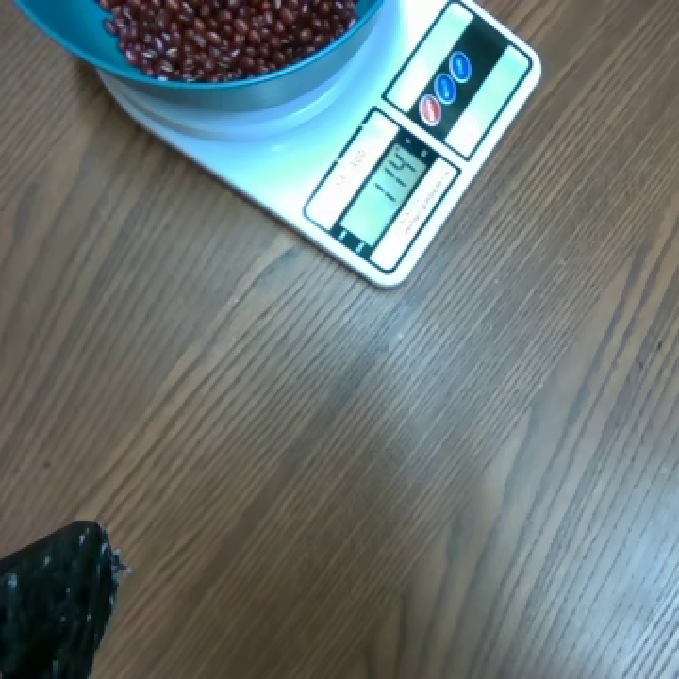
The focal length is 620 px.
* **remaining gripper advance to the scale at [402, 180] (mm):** 248
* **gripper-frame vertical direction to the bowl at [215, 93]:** up
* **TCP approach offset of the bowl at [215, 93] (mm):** 179
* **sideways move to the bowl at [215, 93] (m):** left 0.07
